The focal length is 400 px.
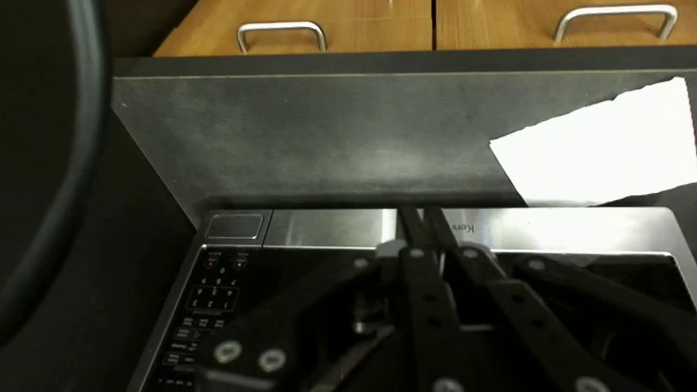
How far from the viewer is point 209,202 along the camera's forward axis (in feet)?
1.865

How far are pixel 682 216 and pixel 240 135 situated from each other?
0.514 meters

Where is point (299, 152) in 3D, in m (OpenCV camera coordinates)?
(-0.057, -0.051, 0.461)

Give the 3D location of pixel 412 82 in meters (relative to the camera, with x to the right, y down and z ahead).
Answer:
(0.060, -0.106, 0.371)

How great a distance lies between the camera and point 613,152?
40.4 cm

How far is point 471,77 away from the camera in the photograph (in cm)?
36.0

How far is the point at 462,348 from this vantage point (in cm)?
7.7

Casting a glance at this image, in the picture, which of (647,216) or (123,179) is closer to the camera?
(647,216)

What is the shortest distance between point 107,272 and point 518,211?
0.479 meters

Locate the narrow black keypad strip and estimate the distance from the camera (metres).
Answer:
(211, 299), 0.458 metres

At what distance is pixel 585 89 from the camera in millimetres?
355

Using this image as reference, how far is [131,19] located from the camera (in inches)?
19.07

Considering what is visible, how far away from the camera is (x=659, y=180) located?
0.423 metres

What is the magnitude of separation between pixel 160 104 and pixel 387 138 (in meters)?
0.248

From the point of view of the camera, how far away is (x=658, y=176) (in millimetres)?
418

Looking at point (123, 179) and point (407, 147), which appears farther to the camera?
point (123, 179)

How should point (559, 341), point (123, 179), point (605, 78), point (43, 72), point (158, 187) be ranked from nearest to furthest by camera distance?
point (559, 341) → point (605, 78) → point (43, 72) → point (123, 179) → point (158, 187)

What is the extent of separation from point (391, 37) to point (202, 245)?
0.353 metres
